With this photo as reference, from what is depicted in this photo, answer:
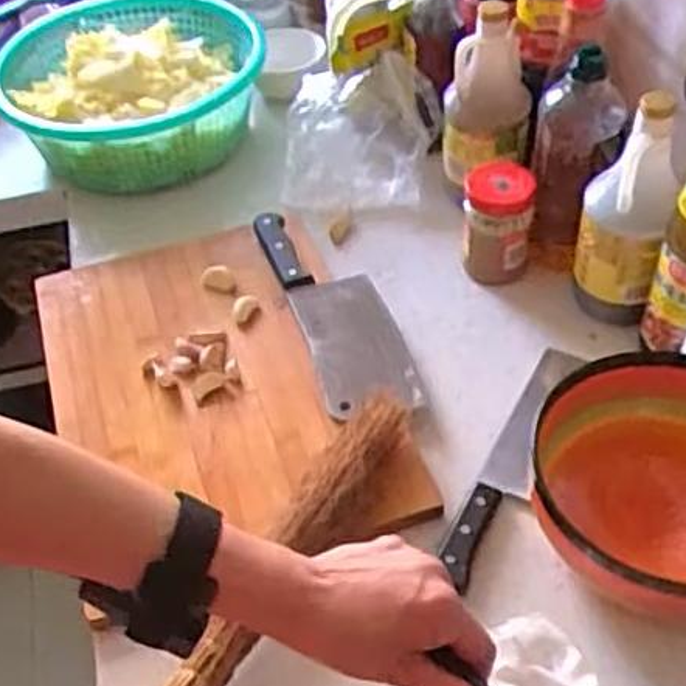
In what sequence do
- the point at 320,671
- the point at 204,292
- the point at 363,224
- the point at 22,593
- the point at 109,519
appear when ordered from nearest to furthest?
the point at 109,519
the point at 320,671
the point at 204,292
the point at 363,224
the point at 22,593

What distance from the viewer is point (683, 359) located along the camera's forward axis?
72.9 centimetres

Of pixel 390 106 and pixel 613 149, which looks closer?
pixel 613 149

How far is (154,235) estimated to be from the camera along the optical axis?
1.090 m

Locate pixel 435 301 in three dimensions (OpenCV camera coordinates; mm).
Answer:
(92, -41, 910)

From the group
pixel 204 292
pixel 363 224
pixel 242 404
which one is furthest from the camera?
pixel 363 224

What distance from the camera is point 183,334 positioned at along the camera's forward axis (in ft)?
2.787

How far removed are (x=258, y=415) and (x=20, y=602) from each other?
895mm

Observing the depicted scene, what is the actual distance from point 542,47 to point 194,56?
433 mm

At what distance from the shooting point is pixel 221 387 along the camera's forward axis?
807 millimetres

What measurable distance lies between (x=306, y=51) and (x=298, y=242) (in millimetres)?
326

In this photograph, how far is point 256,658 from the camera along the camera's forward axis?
64.8 centimetres

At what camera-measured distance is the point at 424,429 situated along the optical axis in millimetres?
786

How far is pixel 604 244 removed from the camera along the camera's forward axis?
81.1cm

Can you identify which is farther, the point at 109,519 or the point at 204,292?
the point at 204,292

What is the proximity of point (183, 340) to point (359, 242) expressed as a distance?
0.236m

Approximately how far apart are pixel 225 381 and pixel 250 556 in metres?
0.366

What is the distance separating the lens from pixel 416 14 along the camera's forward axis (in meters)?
0.997

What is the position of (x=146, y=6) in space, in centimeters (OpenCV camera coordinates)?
(-24.7, -42.3, 114.6)

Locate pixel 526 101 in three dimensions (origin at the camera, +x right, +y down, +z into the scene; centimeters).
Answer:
(18.6, -24.4, 92.3)

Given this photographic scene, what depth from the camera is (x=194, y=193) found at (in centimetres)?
105.6

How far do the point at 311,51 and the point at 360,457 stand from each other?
621mm

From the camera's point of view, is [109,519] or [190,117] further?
[190,117]
